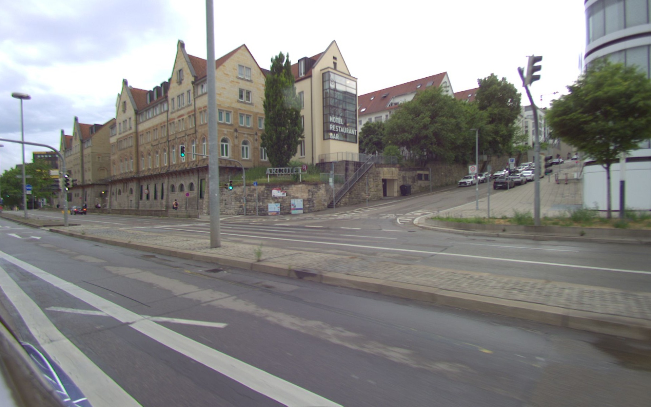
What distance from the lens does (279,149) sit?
3647cm

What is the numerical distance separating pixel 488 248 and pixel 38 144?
26.3 metres

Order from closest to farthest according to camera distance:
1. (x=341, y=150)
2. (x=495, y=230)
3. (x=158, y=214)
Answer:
(x=495, y=230) → (x=158, y=214) → (x=341, y=150)

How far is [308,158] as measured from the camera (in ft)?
140

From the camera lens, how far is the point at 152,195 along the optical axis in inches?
1993

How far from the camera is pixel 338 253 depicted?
986 centimetres

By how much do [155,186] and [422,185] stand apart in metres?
39.4

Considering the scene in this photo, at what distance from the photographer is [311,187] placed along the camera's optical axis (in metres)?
32.9

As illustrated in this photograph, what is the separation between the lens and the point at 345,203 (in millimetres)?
36715

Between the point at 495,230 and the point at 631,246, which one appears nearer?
the point at 631,246

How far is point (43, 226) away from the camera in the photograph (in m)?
23.3

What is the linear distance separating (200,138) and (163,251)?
3318 cm

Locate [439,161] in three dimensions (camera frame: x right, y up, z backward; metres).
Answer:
(18.83, 6.22, -53.59)

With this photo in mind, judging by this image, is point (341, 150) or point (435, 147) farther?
point (435, 147)

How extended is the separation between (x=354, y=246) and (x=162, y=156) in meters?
44.7

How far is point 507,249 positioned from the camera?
1090cm

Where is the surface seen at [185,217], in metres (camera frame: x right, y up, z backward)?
(-13.66, -1.52, -34.29)

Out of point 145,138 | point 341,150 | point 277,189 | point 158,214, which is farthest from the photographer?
point 145,138

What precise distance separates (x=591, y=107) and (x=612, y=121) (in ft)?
3.03

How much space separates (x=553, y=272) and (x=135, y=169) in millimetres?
59262

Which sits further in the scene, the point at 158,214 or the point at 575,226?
the point at 158,214

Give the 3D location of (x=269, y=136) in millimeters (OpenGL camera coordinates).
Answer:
(-5442, 6825, -36246)

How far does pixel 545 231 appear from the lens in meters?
14.2
